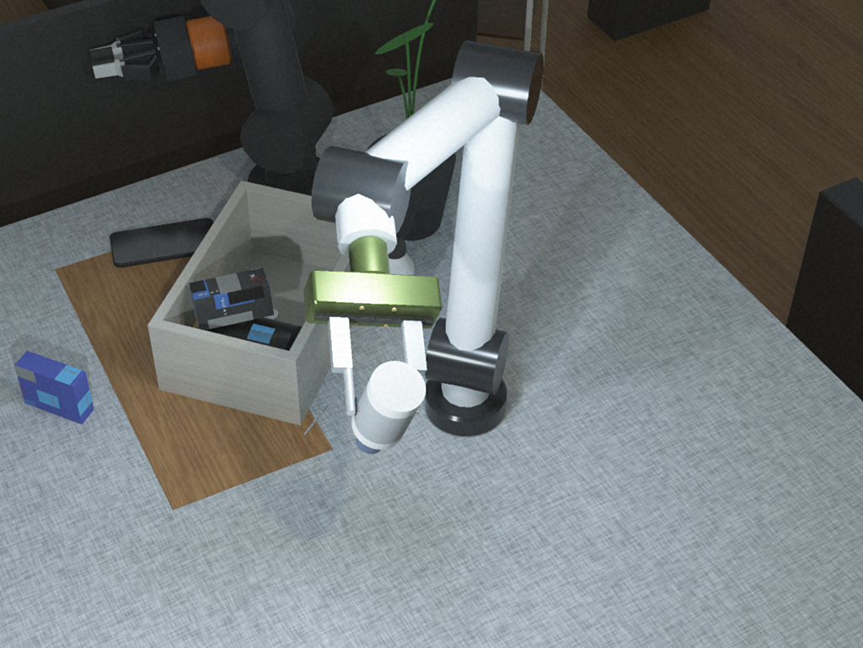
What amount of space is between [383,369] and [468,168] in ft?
1.233

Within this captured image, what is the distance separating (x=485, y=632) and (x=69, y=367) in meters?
0.628

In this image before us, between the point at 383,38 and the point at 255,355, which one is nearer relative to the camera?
the point at 255,355

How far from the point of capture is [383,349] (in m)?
2.029

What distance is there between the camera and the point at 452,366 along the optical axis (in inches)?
72.96

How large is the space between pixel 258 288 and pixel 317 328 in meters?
0.092

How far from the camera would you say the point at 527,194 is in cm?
226.2

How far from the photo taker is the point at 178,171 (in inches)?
90.28

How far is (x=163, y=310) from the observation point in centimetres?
190.7

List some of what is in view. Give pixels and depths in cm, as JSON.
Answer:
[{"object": "bottle", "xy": [388, 406], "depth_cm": 142.6}, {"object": "phone", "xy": [158, 242], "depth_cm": 216.5}]

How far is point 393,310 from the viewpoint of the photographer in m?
1.537

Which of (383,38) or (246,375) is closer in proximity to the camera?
(246,375)

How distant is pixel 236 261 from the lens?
210.5 cm

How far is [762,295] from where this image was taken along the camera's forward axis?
3293mm

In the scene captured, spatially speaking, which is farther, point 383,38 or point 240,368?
point 383,38

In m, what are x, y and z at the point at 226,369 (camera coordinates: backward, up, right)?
(-1.900, -0.058, -0.261)

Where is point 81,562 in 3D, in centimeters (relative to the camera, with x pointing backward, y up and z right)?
(-177.7, -28.3, -41.6)

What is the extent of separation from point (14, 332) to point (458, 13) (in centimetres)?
96.7
